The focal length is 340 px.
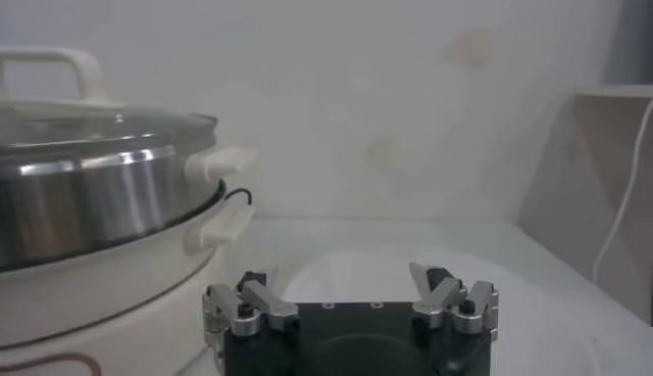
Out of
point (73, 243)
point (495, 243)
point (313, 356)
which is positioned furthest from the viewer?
point (495, 243)

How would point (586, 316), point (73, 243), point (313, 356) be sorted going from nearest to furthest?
point (313, 356), point (73, 243), point (586, 316)

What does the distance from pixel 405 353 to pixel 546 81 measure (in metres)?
0.640

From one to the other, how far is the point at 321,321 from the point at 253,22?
551 mm

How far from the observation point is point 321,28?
0.566 m

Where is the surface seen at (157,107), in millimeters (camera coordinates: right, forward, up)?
(-309, 594, 146)

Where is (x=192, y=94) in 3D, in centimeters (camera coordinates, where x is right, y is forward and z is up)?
(-24.4, 58.9, 16.8)

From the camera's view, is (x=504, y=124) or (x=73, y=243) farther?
(x=504, y=124)

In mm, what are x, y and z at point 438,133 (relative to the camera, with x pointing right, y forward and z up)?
(199, 614, 103)

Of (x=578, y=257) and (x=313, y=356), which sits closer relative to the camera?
(x=313, y=356)

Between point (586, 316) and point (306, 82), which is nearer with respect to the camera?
point (586, 316)

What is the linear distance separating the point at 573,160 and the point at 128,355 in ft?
2.452

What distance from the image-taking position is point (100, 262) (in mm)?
226

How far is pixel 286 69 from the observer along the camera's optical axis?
58.2cm

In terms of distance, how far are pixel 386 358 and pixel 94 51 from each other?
684mm

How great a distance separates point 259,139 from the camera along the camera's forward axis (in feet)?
2.005

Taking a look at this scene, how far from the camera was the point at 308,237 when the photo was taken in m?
0.565

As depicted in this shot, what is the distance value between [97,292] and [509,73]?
2.168ft

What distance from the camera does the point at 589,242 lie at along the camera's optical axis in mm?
678

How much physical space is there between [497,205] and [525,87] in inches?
8.82

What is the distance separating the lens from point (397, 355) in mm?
129

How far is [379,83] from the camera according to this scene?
0.590 metres

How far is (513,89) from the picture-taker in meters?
0.597
